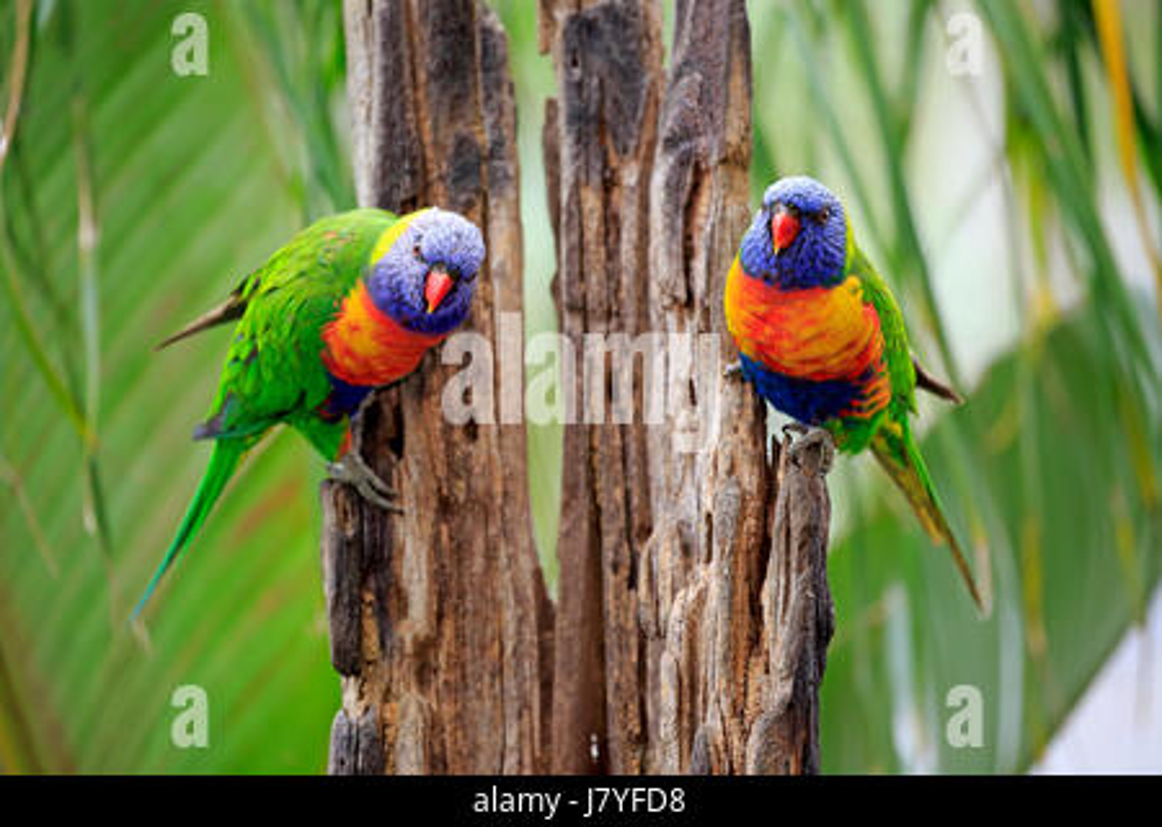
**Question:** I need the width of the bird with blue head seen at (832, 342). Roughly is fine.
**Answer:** 0.08 m.

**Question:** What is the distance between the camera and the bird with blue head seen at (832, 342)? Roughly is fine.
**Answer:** 0.73 m.

